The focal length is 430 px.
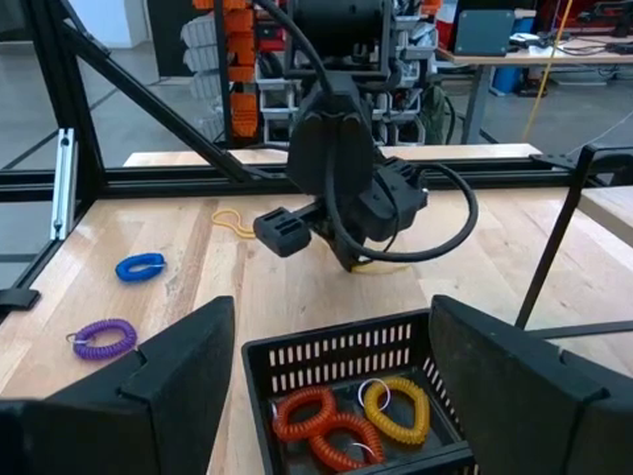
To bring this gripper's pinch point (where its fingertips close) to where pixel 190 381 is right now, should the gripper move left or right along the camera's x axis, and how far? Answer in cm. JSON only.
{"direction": "left", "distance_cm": 2.5}

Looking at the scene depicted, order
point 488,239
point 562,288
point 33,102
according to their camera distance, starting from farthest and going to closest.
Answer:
1. point 33,102
2. point 488,239
3. point 562,288

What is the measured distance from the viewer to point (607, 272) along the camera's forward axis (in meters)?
0.483

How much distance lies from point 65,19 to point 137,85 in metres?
0.106

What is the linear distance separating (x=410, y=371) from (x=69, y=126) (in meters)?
0.521

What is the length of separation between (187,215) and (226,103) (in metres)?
2.140

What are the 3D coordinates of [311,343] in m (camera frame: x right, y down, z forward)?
(-0.004, 0.080, 0.321)

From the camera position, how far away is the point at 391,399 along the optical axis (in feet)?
1.088

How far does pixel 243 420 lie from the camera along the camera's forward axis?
316 mm

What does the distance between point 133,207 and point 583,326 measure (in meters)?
0.555

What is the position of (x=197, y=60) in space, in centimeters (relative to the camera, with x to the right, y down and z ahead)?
(-70.7, -104.7, 247.7)

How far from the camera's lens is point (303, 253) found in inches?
19.78

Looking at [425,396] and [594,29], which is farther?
[594,29]

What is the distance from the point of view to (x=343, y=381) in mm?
340

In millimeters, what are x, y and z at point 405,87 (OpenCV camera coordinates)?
(434, -736, 2130)

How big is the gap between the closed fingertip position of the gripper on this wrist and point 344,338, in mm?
227

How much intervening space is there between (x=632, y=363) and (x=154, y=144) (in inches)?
116.32

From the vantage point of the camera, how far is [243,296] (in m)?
0.437

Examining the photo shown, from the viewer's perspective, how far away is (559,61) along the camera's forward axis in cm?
197.3

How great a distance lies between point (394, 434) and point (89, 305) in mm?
316

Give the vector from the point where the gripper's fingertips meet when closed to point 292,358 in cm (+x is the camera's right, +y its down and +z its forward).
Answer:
(-2.2, 7.2, 21.1)

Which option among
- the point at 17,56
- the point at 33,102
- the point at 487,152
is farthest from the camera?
the point at 17,56

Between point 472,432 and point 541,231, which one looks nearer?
point 472,432

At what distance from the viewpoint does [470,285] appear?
18.05 inches

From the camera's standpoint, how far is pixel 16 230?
2.098 meters

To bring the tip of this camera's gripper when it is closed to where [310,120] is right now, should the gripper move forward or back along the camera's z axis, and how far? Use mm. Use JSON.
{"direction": "forward", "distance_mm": 174}
